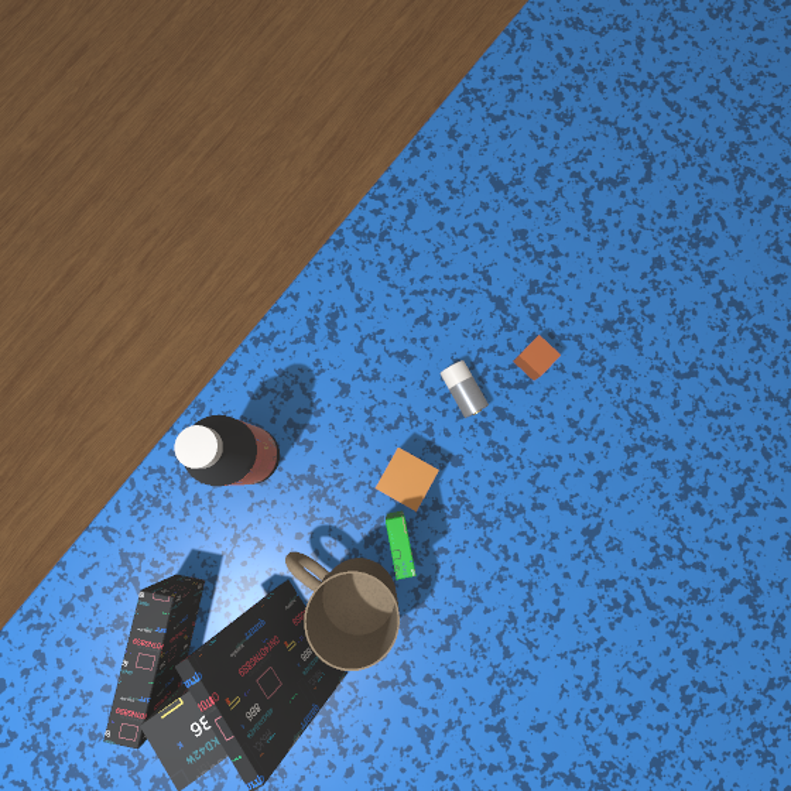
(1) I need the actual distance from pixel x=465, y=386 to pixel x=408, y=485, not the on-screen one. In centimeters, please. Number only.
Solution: 10.8
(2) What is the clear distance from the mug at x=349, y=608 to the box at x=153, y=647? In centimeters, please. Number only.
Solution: 8.9
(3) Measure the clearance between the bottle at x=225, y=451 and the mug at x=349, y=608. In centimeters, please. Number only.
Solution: 7.0
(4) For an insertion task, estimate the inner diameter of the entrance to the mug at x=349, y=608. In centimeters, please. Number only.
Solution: 7.2
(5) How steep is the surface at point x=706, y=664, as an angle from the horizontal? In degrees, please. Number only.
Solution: 0
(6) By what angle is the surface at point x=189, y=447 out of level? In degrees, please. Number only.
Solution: 0
